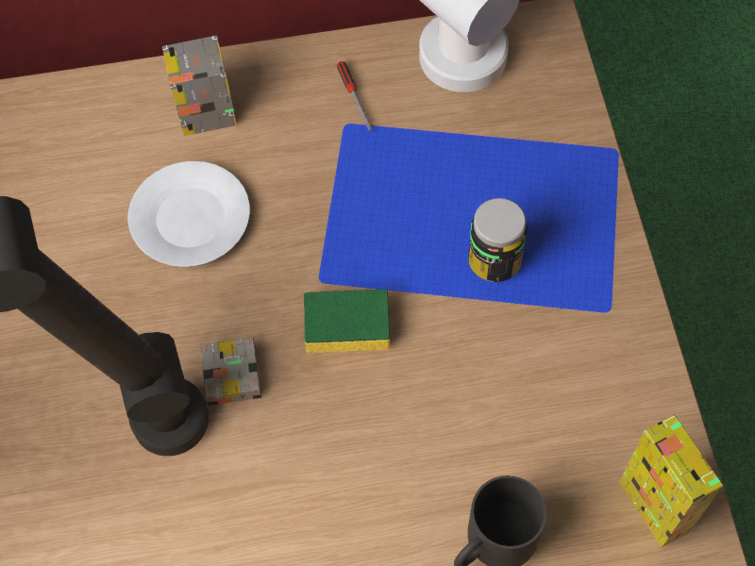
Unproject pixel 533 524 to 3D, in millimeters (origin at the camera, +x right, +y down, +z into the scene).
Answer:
(187, 288, 1495)

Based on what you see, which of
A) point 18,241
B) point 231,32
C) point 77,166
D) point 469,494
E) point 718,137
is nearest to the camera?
point 18,241

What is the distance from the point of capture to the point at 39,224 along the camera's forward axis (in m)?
1.70

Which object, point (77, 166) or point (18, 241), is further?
point (77, 166)

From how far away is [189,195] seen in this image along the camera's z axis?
171.3 cm

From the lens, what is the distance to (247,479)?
60.30 inches

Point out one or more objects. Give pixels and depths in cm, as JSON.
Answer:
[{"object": "mug", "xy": [504, 523], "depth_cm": 149.7}, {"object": "jar", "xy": [497, 240], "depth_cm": 155.2}]

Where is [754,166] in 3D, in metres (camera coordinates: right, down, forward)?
(0.807, -0.249, 2.680)

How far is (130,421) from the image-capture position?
1.53 meters

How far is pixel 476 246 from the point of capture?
1586 millimetres

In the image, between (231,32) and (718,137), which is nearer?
(231,32)

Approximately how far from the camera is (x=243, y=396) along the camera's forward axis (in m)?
1.57

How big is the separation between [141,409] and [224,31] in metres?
0.89

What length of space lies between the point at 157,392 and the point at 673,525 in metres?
0.60

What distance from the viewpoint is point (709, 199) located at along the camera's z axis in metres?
2.65

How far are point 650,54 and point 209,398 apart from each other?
5.398ft

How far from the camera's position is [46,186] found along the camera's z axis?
172.9 cm

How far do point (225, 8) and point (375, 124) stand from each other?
1.438 feet
